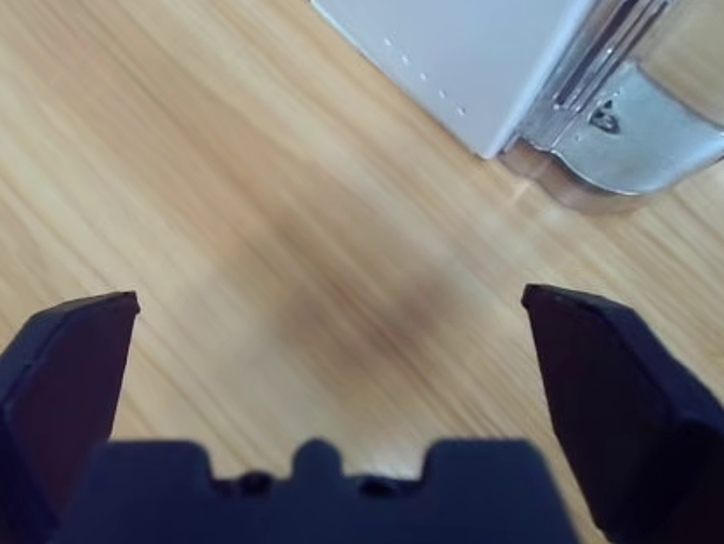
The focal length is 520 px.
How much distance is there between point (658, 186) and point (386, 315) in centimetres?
12.5

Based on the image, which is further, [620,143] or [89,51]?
[89,51]

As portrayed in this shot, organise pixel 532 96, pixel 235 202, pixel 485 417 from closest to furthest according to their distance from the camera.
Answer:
pixel 532 96, pixel 485 417, pixel 235 202

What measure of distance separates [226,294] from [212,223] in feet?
0.12

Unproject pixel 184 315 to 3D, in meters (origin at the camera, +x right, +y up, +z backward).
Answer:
(-0.083, -0.020, -0.235)

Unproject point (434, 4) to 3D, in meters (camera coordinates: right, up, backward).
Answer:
(0.027, 0.100, -0.208)

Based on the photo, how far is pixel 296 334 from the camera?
235 millimetres

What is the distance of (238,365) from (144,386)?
4.4 centimetres

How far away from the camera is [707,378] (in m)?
0.24

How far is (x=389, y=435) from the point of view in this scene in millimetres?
226

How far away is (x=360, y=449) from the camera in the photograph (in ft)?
0.73

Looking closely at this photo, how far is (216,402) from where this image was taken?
225mm

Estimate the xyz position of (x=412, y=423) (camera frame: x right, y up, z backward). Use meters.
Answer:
(0.022, -0.067, -0.228)

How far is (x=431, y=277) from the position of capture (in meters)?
0.24

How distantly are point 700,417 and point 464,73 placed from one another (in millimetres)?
179

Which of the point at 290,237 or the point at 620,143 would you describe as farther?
the point at 290,237

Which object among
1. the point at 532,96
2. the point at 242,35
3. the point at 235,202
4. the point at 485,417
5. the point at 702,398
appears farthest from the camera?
the point at 242,35

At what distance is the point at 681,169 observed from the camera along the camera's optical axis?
0.22 metres

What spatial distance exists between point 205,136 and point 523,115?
147 millimetres

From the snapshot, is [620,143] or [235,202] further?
[235,202]

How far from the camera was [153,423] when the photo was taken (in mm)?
222

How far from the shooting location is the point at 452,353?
0.24 meters
